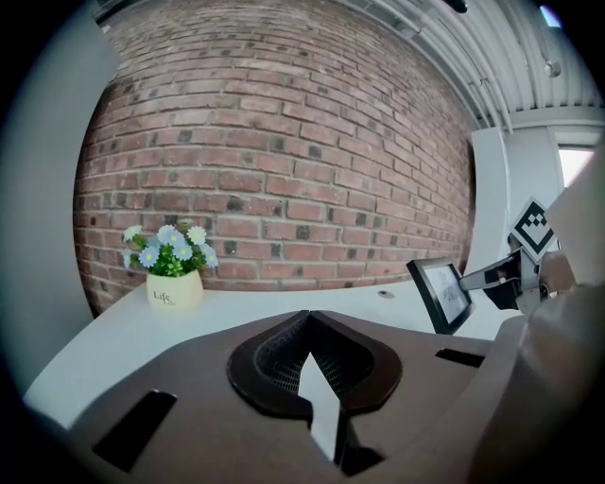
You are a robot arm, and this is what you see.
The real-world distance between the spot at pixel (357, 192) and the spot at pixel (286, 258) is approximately two hundred ninety-eight millimetres.
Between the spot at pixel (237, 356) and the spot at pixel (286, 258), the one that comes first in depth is the spot at pixel (237, 356).
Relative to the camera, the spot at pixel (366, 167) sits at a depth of four hundred fifteen millimetres.
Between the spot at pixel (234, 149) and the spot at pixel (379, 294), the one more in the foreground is the spot at pixel (234, 149).
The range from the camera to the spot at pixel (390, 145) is four hundred twenty-seven millimetres.
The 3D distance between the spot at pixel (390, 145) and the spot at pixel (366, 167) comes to one hundred seventy millimetres.
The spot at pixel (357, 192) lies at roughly four hundred twenty-three millimetres from the camera.
